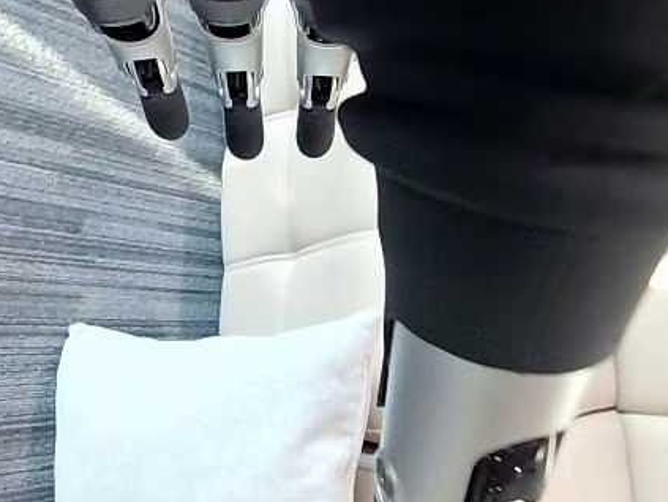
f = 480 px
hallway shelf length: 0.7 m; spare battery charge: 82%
1. Looking at this photo, what's the depth of the white cushion at (x=204, y=463)?
44.2 cm
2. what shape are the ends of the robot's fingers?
the fingertips are rounded.
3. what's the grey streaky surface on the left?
a carpeted floor
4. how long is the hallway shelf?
the hallway shelf is 0.7 m long.
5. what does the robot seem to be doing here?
handling a pillow on a sofa
6. Checking: how far is point (x=296, y=408) from my camera right now?
41.5 cm
7. If I'm looking through this camera, how far away is point (x=2, y=490)?
50.0 cm
8. Distance, point (x=334, y=472) to the white cushion at (x=204, y=463)?
12.6 cm
